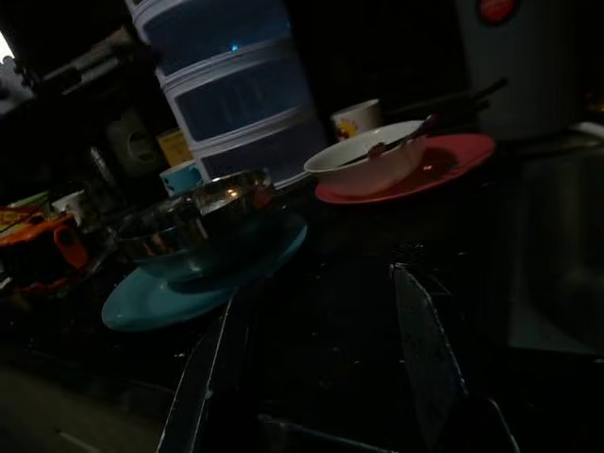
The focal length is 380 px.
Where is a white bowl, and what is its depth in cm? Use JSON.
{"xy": [368, 176], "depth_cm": 40.9}
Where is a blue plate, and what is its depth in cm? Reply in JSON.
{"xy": [143, 304], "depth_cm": 36.3}
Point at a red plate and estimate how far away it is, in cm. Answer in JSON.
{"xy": [451, 155], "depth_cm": 44.7}
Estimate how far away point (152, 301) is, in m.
0.367
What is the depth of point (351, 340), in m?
0.220
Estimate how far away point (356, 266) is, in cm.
30.3
